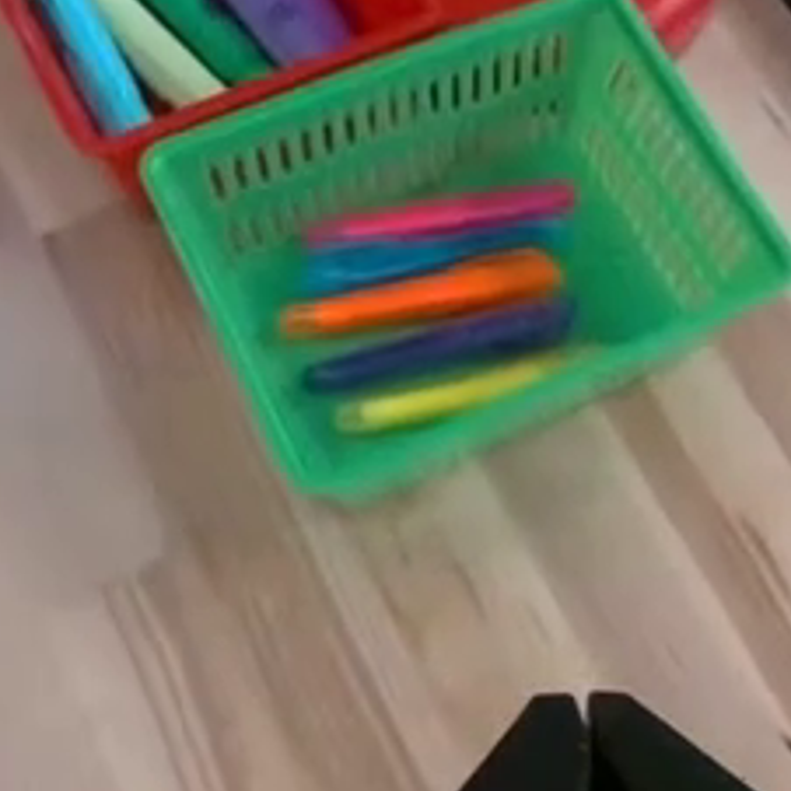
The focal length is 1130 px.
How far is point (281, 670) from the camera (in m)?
0.326
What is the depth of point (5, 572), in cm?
32.9
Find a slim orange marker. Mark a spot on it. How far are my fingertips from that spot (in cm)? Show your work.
Where the fingertips would meet: pixel (596, 731), depth: about 10.9 cm
Slim orange marker: pixel (505, 278), depth: about 35.4 cm
Forward = object depth - fingertip depth = 35.4 - 10.9 = 24.5 cm
Right of the fingertips: about -0.5 cm
Down from the fingertips: about -10.0 cm
Distance = sqrt(forward^2 + right^2 + down^2) = sqrt(24.5^2 + (-0.5)^2 + (-10.0)^2) = 26.5 cm
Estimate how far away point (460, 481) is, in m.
0.347
